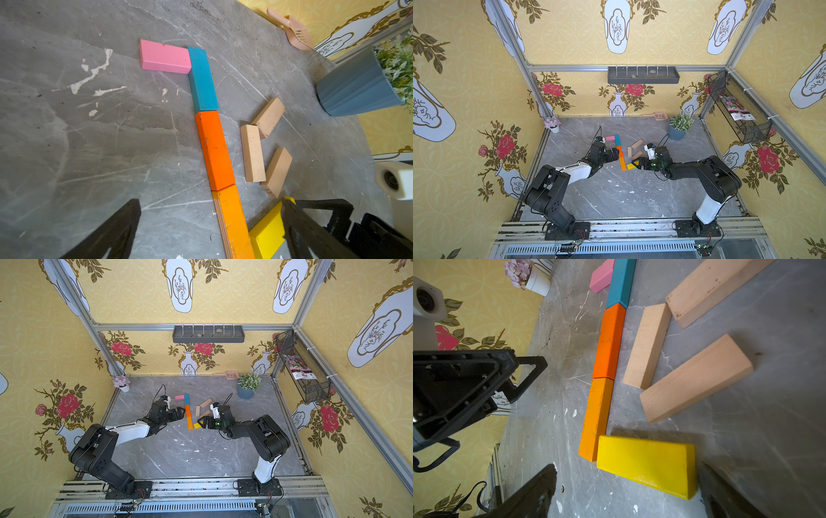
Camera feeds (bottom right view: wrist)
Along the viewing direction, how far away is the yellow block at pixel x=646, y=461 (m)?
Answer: roughly 0.112 m
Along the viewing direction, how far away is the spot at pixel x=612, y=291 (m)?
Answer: roughly 0.192 m
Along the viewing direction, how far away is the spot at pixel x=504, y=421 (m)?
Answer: roughly 0.569 m
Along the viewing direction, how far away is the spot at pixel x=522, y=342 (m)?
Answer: roughly 0.571 m
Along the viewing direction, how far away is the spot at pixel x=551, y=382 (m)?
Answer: roughly 0.313 m
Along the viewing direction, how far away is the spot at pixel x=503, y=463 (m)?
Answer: roughly 0.460 m
